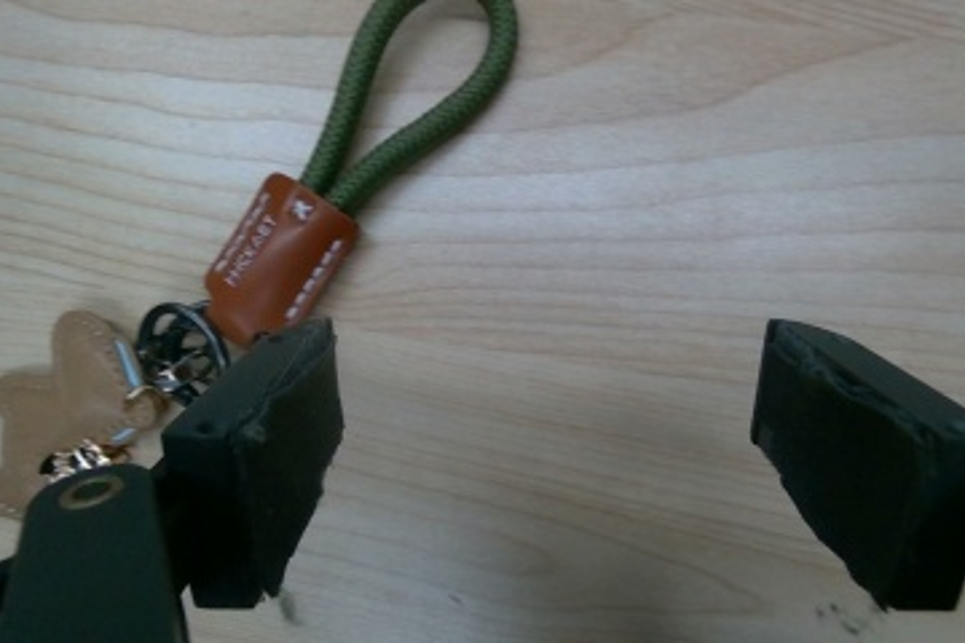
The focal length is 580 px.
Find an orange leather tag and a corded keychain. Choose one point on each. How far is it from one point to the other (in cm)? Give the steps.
Orange leather tag: at (293, 237), depth ≈ 13.1 cm
Corded keychain: at (76, 411), depth ≈ 14.0 cm
Offset in the image plane ≈ 6.9 cm
Depth offset = 14.0 - 13.1 = 0.9 cm
Straight-line distance = √(offset in the image plane² + depth offset²) = √(6.9² + 0.9²) = 7.0 cm
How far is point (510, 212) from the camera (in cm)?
14.0
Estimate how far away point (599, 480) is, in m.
0.136
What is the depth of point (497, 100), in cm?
14.1
